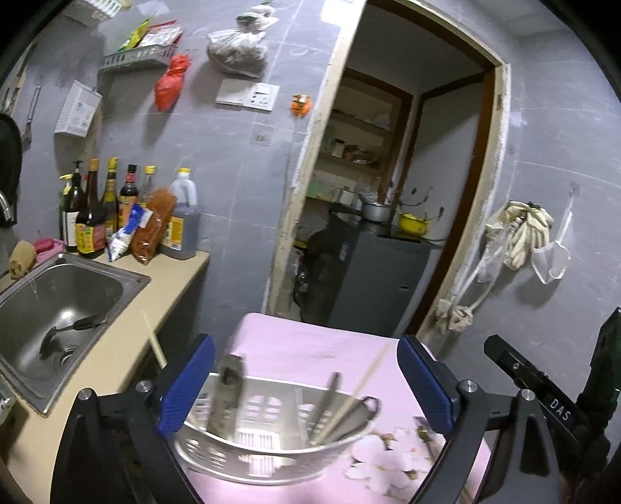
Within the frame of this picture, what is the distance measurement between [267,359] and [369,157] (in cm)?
194.5

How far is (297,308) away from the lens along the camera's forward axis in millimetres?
1942

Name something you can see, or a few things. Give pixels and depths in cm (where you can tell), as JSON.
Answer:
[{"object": "open doorway", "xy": [388, 194], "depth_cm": 188.0}, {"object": "white slotted utensil basket", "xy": [272, 438], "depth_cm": 24.0}, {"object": "cleaver", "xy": [229, 392], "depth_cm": 16.9}, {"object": "spoon", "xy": [425, 434], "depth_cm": 28.8}, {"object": "pink flowered table", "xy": [311, 349], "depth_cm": 43.8}, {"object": "steel sink", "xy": [58, 322]}]

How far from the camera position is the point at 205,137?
0.570 meters

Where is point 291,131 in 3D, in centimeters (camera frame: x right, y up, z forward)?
(-4.4, 39.6, 59.9)

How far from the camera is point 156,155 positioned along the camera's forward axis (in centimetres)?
56.5

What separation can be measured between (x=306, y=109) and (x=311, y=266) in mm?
1293

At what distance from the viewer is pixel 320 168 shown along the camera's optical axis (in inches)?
74.58

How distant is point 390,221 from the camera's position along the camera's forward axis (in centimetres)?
141.6

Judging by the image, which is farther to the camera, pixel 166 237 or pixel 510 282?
pixel 510 282

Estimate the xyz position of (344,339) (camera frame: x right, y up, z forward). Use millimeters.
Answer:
(82, -150, 499)

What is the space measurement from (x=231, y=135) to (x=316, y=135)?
0.810 ft

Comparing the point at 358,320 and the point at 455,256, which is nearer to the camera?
the point at 455,256

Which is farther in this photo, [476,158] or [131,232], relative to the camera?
[476,158]

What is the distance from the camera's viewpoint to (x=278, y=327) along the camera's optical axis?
478 millimetres

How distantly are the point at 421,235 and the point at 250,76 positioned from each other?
1218 mm

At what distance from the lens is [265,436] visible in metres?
0.241

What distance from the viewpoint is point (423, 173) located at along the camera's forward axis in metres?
1.454
